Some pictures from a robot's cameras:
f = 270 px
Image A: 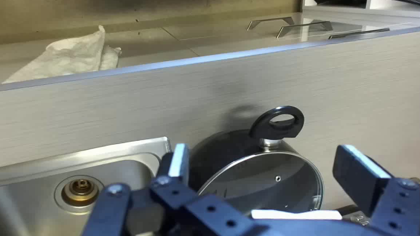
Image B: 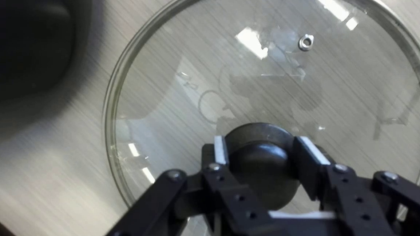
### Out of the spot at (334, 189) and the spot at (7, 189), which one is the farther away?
The spot at (7, 189).

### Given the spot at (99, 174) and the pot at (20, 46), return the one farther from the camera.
The spot at (99, 174).

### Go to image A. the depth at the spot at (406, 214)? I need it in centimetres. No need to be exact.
9cm.

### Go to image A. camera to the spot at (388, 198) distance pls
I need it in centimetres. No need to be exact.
10cm.

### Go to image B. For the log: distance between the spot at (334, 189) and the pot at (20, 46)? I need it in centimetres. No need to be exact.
17cm.

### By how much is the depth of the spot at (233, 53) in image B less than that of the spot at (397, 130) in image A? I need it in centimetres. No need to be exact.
43cm.

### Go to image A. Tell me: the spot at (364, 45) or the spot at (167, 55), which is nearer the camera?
The spot at (364, 45).

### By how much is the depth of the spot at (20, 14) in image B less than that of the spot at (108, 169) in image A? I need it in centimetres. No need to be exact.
53cm.

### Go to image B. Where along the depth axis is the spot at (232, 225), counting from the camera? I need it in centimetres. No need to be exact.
9cm.

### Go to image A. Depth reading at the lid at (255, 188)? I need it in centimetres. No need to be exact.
54cm.

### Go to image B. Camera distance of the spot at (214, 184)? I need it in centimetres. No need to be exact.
11cm.

